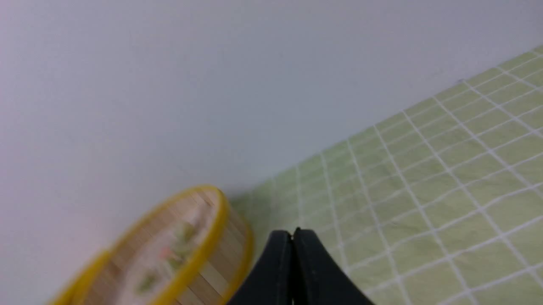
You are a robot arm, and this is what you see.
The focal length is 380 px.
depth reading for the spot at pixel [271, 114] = 0.615 meters
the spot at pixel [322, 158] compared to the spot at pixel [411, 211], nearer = the spot at pixel [411, 211]
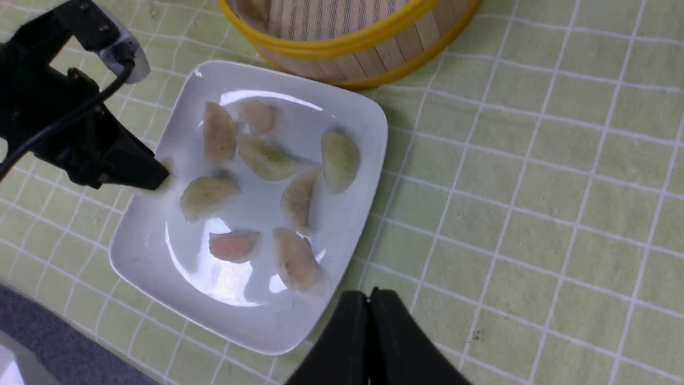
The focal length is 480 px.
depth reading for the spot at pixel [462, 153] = 0.407 meters
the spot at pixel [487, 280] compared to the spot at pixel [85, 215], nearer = the spot at pixel [487, 280]
